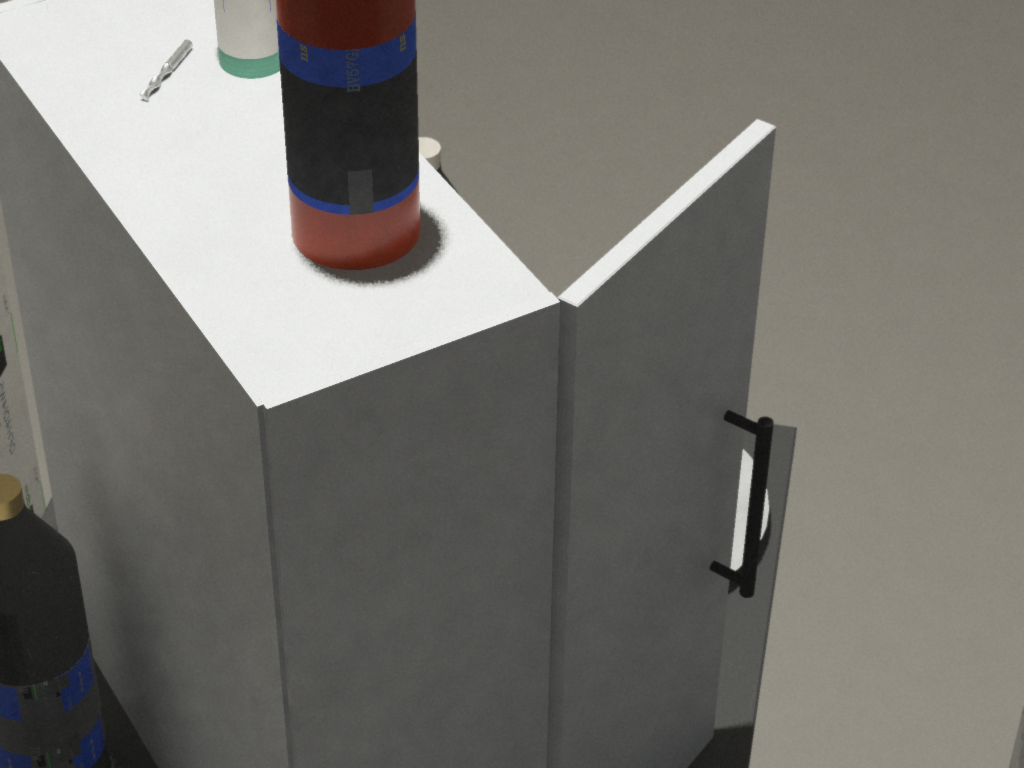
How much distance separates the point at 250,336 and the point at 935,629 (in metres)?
1.976

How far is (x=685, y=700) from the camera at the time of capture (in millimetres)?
1729

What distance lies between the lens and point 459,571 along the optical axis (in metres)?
1.396

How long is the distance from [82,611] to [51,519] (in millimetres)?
353

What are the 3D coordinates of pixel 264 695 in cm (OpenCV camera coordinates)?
(-15.4, 19.4, 142.5)

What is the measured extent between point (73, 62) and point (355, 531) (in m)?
0.383

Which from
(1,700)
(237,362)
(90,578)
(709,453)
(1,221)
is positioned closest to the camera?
(237,362)

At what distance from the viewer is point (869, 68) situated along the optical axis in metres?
4.096

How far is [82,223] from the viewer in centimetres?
143.2

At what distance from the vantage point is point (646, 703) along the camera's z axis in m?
1.660

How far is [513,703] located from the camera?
1507 mm

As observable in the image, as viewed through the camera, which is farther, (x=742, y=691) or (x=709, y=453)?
(x=742, y=691)

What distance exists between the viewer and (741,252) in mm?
1467

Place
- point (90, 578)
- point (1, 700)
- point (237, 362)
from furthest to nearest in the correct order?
point (90, 578), point (1, 700), point (237, 362)

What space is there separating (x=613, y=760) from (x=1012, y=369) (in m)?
1.980

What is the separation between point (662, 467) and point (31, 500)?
1.025 metres

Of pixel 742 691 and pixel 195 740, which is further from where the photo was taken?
pixel 742 691

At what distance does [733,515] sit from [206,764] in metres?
0.419

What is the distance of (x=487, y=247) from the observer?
4.382ft

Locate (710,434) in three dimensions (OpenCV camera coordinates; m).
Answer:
(0.135, 0.034, 1.550)

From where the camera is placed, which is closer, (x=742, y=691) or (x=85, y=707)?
(x=85, y=707)

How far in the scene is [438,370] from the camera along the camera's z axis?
4.198ft

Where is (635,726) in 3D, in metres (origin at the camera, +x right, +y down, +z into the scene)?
(0.090, 0.249, 1.660)
